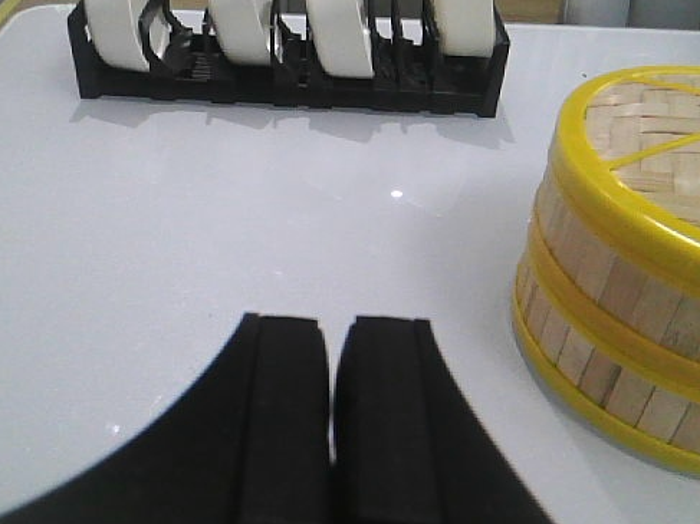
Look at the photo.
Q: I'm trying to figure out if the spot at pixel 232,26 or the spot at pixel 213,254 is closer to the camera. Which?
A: Out of the spot at pixel 232,26 and the spot at pixel 213,254, closest to the camera is the spot at pixel 213,254.
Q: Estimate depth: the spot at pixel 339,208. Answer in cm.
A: From the viewpoint of this photo, the spot at pixel 339,208 is 56.2 cm away.
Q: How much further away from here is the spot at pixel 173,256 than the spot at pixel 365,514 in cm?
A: The additional distance from the camera to the spot at pixel 173,256, beyond the spot at pixel 365,514, is 43.1 cm.
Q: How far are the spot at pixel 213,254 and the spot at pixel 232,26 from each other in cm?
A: The straight-line distance between the spot at pixel 213,254 and the spot at pixel 232,26 is 24.4 cm.
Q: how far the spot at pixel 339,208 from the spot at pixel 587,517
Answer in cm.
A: Between the spot at pixel 339,208 and the spot at pixel 587,517, the distance is 28.3 cm.
